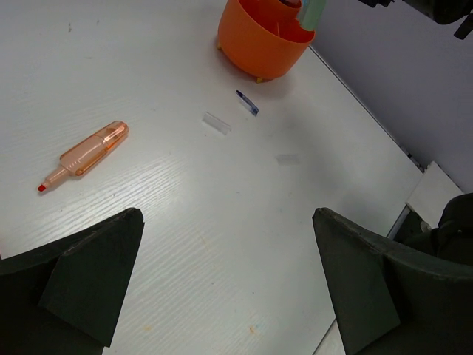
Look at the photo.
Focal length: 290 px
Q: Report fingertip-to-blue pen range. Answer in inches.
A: 13.4 inches
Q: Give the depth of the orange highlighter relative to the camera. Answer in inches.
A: 11.8 inches
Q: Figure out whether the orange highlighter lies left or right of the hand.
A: left
